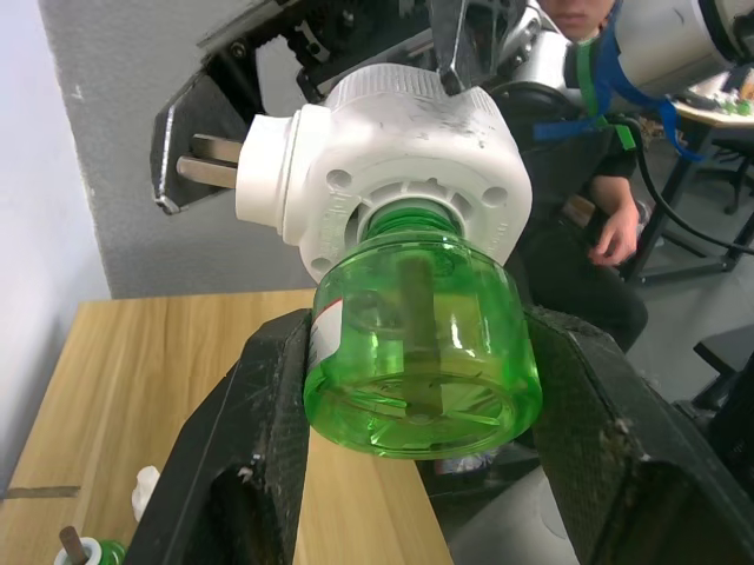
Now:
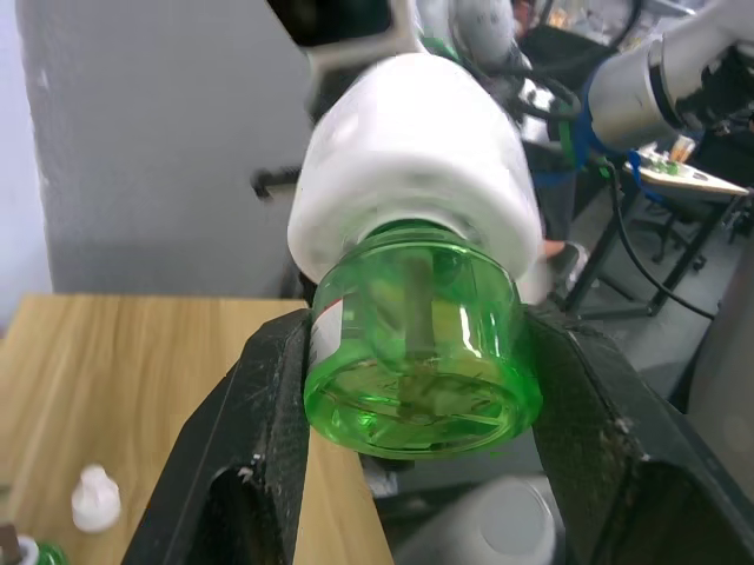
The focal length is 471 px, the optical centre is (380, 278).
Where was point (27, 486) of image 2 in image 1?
[93, 486]
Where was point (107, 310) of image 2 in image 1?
[157, 311]
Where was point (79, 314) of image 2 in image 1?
[131, 318]
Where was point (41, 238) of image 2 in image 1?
[95, 246]
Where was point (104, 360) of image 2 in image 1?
[155, 361]
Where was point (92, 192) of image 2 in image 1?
[136, 197]
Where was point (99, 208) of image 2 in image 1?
[144, 213]
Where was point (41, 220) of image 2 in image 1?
[93, 229]
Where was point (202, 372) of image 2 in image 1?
hidden
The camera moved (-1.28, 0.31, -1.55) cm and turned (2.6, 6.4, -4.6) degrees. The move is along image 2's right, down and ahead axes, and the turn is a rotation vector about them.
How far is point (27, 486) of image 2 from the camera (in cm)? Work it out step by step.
Same point in image 1: (93, 486)
Lens distortion: small
With the camera's turn undone = (93, 486) rotated by (-2.6, -6.4, 4.6) degrees = (-11, 502)
Parallax in x = -11 - 27 = -38 px
Pixels from centre = -11 - 380 = -391 px
Depth = (focal length * move right - pixels from centre * move ahead) / parallax = (471 * (-1.28) - (-391) * (-1.55)) / (-38) = (-602.88 - 606.05) / (-38) = -1208.93 / (-38) = 31.8 cm
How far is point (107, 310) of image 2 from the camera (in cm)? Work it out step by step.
Same point in image 1: (157, 311)
Lens distortion: small
With the camera's turn undone = (157, 311) rotated by (-2.6, -6.4, 4.6) degrees = (85, 314)
Parallax in x = 85 - 107 = -22 px
Pixels from centre = 85 - 380 = -295 px
Depth = (focal length * move right - pixels from centre * move ahead) / parallax = (471 * (-1.28) - (-295) * (-1.55)) / (-22) = (-602.88 - 457.25) / (-22) = -1060.13 / (-22) = 48.2 cm
